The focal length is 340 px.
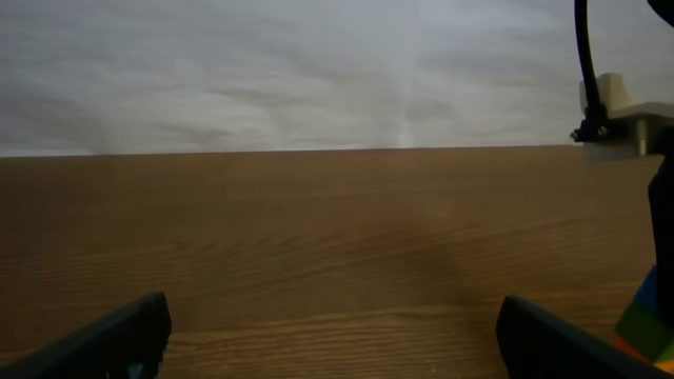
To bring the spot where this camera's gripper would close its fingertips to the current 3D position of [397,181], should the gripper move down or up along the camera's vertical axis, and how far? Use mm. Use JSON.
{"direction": "up", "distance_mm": 50}

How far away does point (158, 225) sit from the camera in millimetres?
426

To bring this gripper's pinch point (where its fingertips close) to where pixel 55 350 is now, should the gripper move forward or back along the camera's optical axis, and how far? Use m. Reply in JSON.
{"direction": "back", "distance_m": 0.032}

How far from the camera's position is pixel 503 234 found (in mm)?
443

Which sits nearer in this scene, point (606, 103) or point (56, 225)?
point (606, 103)

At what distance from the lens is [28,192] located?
477mm

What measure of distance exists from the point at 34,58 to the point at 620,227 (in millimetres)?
876

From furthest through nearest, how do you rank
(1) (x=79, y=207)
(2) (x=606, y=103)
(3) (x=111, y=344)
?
1. (1) (x=79, y=207)
2. (2) (x=606, y=103)
3. (3) (x=111, y=344)

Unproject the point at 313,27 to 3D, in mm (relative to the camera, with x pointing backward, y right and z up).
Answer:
(-543, -25, 260)

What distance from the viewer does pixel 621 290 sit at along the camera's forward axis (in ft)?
1.191

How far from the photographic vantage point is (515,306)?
0.090 meters

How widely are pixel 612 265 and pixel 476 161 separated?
0.292m

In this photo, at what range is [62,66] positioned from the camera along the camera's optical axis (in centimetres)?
51.1

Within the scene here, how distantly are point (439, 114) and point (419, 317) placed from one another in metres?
0.449

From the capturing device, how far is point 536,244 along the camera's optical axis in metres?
0.426

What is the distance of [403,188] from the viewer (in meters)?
0.539

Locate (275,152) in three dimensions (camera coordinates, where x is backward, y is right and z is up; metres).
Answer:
(-0.638, -0.100, 0.071)

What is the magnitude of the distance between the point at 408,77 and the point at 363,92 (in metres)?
0.083

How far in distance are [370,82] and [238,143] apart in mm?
261

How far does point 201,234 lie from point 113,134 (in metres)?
0.305

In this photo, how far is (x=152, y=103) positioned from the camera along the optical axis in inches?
22.11

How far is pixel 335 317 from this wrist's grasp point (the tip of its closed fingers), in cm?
23.4

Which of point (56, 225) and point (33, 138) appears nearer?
point (56, 225)

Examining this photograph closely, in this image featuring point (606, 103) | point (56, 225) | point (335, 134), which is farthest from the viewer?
point (335, 134)

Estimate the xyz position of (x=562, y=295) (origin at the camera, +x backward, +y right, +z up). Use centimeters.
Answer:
(-35.2, 24.3, -10.9)

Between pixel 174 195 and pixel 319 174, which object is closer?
pixel 174 195

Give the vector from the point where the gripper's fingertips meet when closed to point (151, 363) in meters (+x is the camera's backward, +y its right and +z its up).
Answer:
(0.007, -0.047, -0.010)
